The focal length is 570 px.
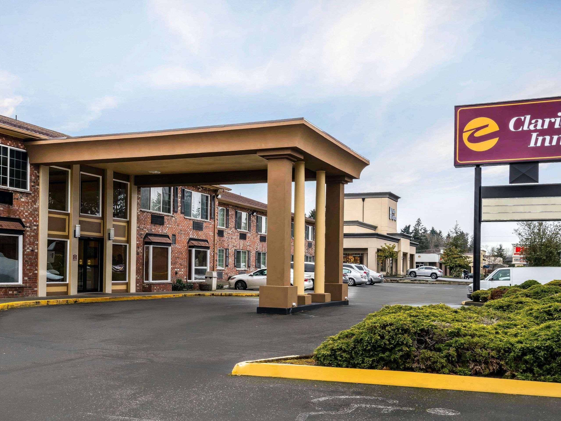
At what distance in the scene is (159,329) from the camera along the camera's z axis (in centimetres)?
1259

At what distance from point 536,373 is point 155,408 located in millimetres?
4475

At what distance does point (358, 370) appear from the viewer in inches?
288

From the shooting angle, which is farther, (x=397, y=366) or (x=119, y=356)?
(x=119, y=356)

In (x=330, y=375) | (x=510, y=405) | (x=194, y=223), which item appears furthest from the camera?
(x=194, y=223)

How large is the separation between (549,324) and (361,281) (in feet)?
104

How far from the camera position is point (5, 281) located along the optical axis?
18853 millimetres

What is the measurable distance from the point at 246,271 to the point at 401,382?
33.9 m

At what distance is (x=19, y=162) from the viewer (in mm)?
19479

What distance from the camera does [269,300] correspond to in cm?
1617

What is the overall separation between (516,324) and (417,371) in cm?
251

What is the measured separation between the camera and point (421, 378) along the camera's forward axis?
7.06 m

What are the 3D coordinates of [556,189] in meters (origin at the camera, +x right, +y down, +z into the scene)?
(9.48, -0.72, 19.84)

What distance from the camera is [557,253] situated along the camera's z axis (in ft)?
136

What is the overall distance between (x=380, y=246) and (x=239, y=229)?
2451cm

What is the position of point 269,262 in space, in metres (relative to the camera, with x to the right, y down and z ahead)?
(-0.32, 1.49, 16.31)

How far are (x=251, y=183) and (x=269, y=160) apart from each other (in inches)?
268

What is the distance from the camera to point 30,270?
19.7m

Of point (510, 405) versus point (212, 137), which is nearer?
point (510, 405)

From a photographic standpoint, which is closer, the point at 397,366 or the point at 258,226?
the point at 397,366

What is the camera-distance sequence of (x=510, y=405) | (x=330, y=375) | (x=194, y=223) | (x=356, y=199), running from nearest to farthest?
(x=510, y=405)
(x=330, y=375)
(x=194, y=223)
(x=356, y=199)

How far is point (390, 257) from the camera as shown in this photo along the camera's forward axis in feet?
194

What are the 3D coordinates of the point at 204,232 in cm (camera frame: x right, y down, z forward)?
(-428, 124, 3223)
